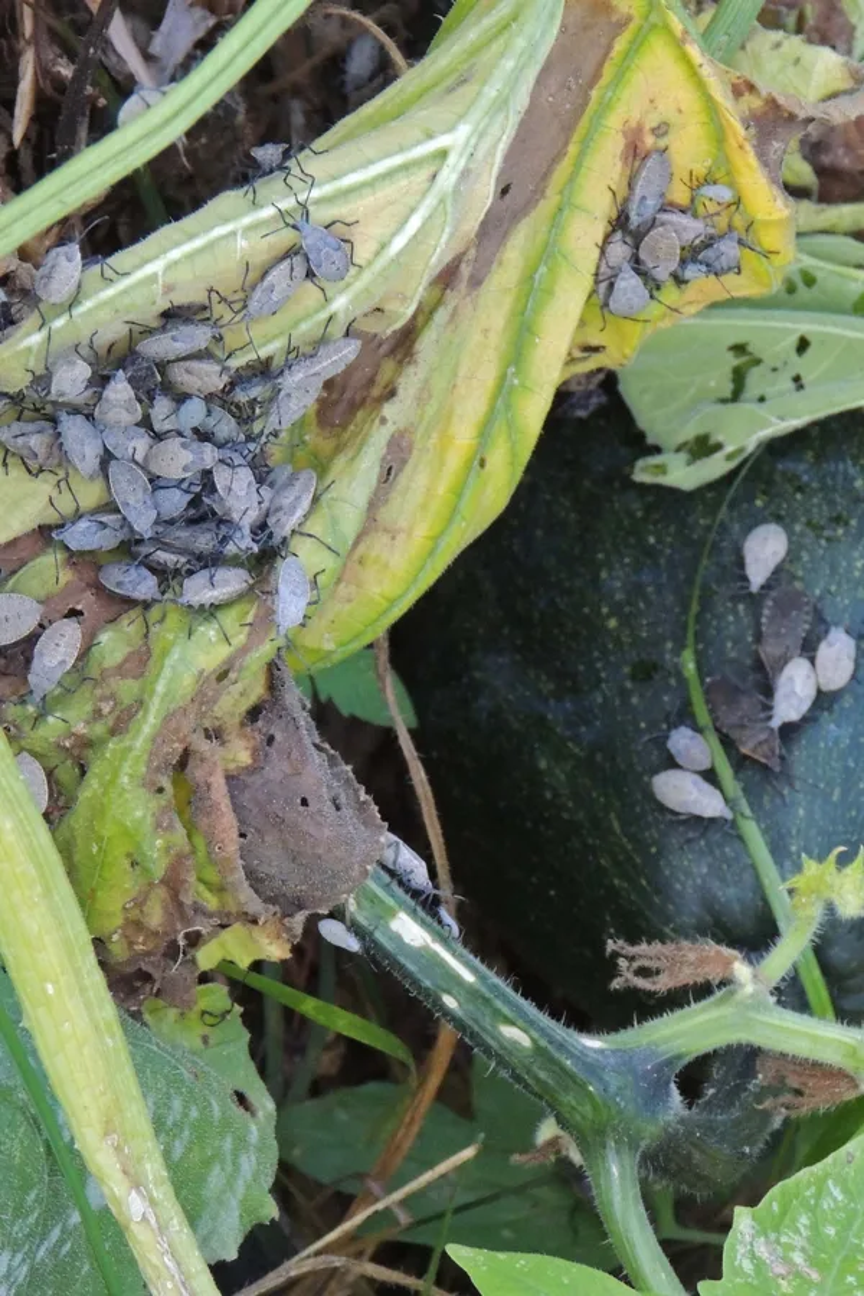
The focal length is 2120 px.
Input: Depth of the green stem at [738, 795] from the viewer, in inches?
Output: 11.4 in
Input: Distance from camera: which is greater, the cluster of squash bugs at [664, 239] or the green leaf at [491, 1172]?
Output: the green leaf
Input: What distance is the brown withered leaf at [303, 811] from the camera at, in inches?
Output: 9.8 in
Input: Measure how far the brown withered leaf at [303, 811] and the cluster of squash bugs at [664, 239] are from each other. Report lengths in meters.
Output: 0.083 m
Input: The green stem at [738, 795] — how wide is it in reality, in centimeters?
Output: 0.2 cm
